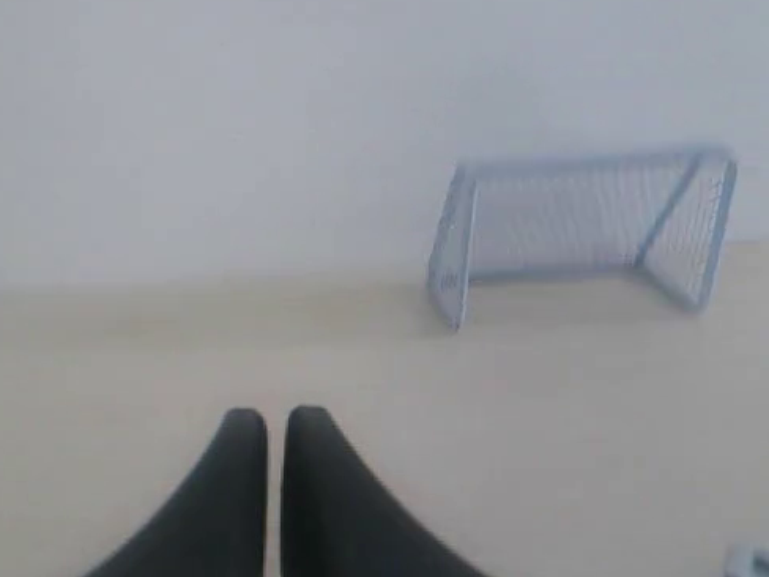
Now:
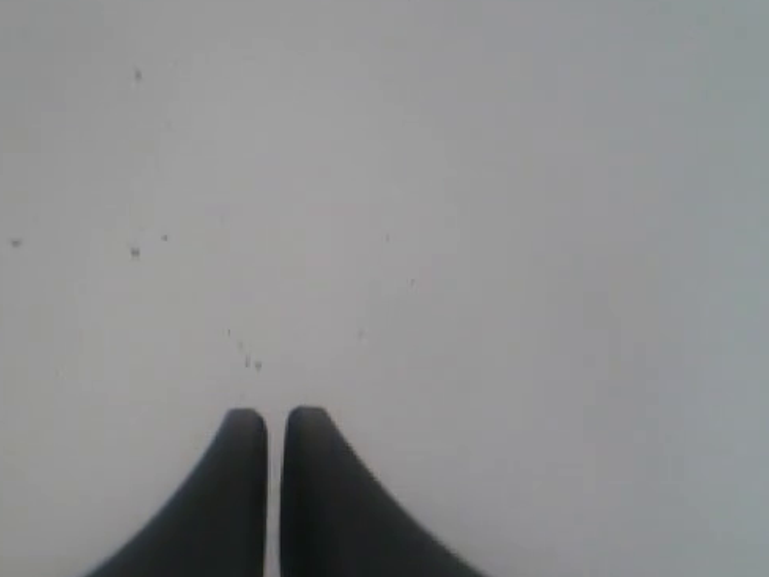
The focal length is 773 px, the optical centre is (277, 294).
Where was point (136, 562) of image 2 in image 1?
on the gripper
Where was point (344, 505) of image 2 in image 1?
on the gripper
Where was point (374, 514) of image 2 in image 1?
on the gripper
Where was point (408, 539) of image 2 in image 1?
on the gripper
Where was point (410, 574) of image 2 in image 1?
on the gripper
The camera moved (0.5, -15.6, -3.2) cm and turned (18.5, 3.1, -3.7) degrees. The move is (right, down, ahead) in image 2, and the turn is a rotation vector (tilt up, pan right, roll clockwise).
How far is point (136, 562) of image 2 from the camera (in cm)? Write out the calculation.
In image 1: it moves with the camera, so can't triangulate
Depth ≈ 7.2 cm
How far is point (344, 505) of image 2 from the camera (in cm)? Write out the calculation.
In image 1: it moves with the camera, so can't triangulate
Depth ≈ 8.5 cm
